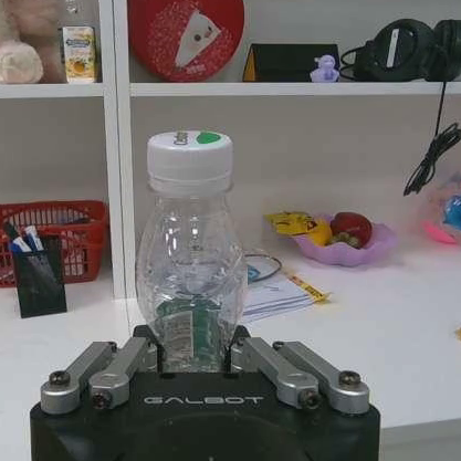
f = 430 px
[request] Tell me how wide the black pen holder @ x=40, y=279 is. Tell me briefly.
[reply] About 70 mm across.
[request] whats closer to the camera the pink bowl @ x=338, y=241 or the black pen holder @ x=40, y=279
Tell me briefly.
[reply] It's the black pen holder.
